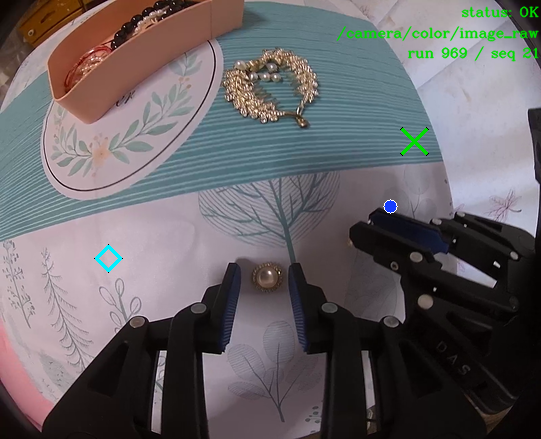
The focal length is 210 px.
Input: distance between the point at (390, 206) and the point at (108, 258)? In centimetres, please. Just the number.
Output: 22.3
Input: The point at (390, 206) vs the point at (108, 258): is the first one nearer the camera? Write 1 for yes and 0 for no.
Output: 0
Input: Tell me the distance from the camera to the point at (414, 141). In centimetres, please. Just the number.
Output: 16.4
